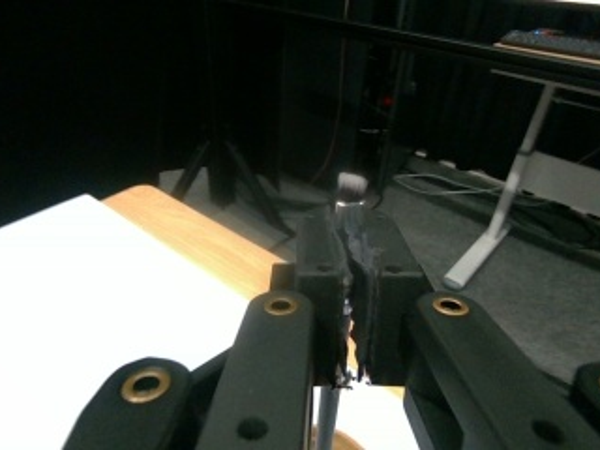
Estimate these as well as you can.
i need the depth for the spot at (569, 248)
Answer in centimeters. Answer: Roughly 159.7 cm from the viewpoint.
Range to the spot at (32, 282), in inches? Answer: Looks like 18.1 in.
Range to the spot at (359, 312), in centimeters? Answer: That's 8.4 cm.
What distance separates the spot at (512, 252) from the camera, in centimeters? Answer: Roughly 155.6 cm.
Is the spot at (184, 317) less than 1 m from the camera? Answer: Yes
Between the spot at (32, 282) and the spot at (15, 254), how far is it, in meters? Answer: 0.066 m or so.
